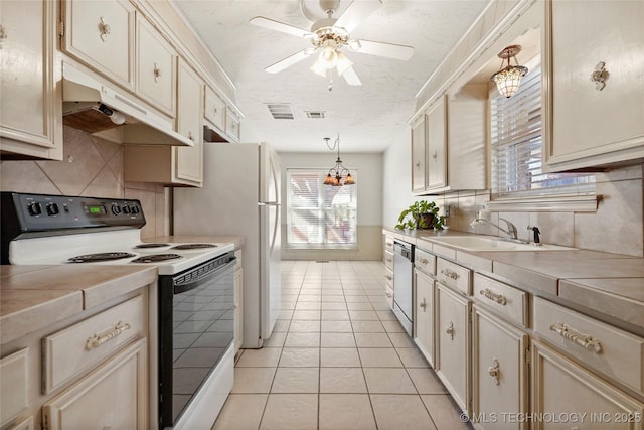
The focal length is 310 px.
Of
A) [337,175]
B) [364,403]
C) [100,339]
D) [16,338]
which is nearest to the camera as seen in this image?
[16,338]

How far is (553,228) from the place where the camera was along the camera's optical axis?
1.80 meters

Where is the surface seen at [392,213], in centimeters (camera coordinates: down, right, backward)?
(-2, 140, -609)

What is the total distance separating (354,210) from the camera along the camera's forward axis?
718 cm

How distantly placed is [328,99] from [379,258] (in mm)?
4284

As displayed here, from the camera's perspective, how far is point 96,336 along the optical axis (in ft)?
2.92

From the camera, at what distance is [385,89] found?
351 cm

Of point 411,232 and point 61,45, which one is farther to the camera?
point 411,232

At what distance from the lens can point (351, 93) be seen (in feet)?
11.9

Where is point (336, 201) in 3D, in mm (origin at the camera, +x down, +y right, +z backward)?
(-303, 338, -7145)

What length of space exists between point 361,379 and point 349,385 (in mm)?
115

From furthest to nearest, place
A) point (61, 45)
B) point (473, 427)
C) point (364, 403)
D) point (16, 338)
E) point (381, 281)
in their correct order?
point (381, 281), point (364, 403), point (473, 427), point (61, 45), point (16, 338)

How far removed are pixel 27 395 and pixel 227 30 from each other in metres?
2.51

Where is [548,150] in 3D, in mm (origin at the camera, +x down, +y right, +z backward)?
(-297, 1046, -1421)

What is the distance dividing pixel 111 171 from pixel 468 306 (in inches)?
87.2

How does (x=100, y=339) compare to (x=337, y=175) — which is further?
(x=337, y=175)

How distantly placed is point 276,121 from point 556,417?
4587mm

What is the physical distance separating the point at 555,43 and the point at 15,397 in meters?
2.16

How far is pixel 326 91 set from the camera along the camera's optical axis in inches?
141

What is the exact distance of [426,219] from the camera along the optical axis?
332 centimetres

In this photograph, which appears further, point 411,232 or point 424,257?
point 411,232

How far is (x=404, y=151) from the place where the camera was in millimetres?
5355

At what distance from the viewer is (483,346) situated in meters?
1.43
